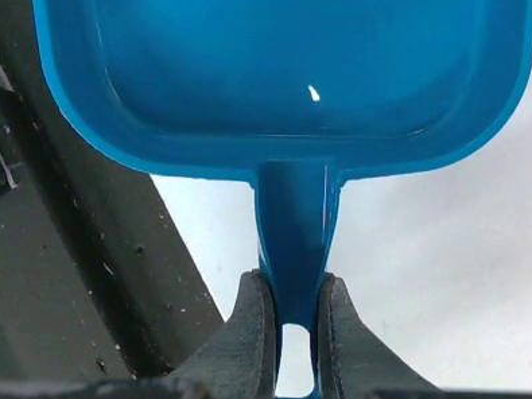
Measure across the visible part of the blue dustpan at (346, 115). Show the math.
Actual size ≈ 10.4 cm
Edges: (65, 115), (509, 115)
Size in the image = 509 - 65 = 444 px
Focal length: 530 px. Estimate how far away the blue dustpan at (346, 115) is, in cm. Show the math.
Depth = focal length * actual size / size in the image = 530 * 10.4 / 444 = 12.4 cm
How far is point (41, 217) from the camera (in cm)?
20.8
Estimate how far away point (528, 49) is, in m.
0.12
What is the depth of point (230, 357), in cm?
9.0
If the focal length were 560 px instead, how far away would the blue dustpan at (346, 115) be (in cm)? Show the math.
Depth = focal length * actual size / size in the image = 560 * 10.4 / 444 = 13.1 cm
